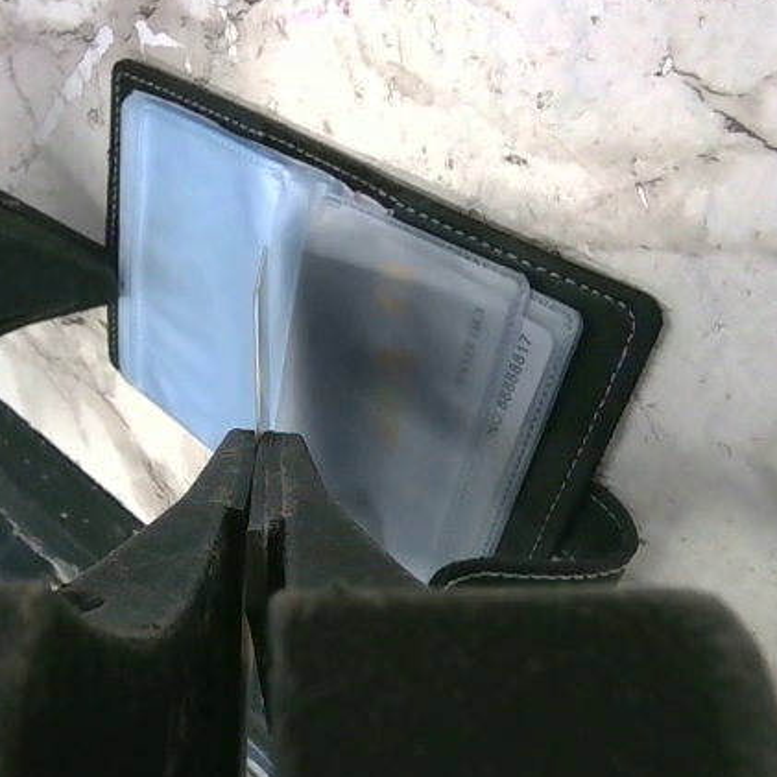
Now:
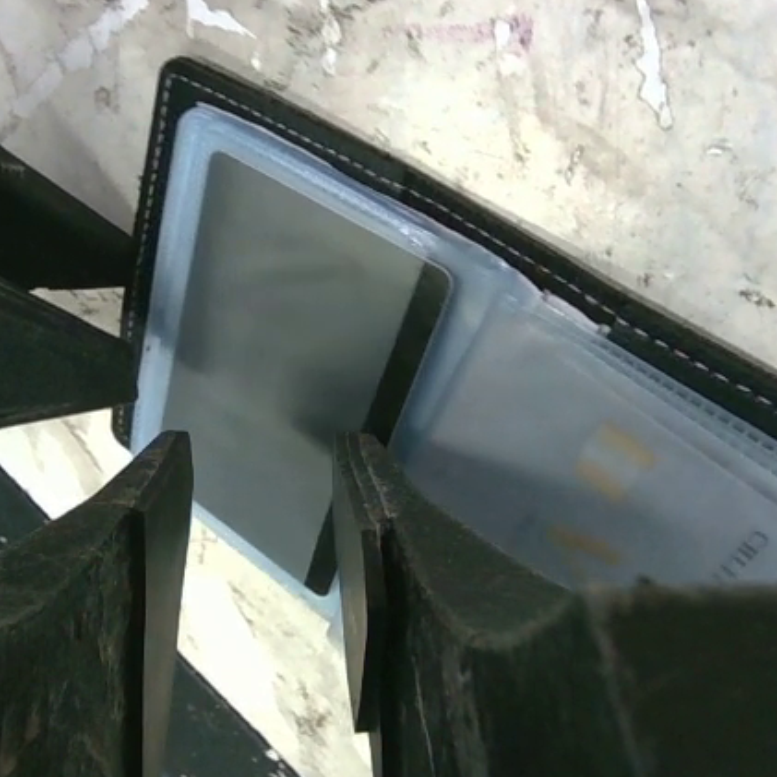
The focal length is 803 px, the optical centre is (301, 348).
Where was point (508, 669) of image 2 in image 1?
on the gripper
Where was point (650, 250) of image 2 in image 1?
[448, 141]
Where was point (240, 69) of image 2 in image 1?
[176, 71]
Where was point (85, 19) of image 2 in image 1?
[75, 59]
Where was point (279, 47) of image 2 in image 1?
[200, 51]
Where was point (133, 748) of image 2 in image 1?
on the gripper
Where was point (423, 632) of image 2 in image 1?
on the gripper
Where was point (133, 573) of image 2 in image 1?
on the gripper
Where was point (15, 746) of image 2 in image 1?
on the gripper
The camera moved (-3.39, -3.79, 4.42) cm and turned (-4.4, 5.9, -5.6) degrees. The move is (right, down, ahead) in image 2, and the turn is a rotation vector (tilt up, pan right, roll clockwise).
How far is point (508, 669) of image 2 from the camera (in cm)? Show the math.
In image 1: it moves with the camera, so can't triangulate
Depth by eye ≈ 4.5 cm
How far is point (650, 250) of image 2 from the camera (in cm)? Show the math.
In image 1: (448, 141)
Lens distortion: small
Without the rotation = (448, 141) rotated by (4.4, -5.9, 5.6) degrees = (389, 89)
Parallax in x = 389 - 650 = -261 px
Pixels from centre = 389 - 301 = 88 px
Depth = (focal length × move right - pixels from centre × move ahead) / parallax = (803 × (-3.39) - 88 × 4.42) / (-261) = (-2722.17 - 388.96) / (-261) = -3111.13 / (-261) = 11.9 cm
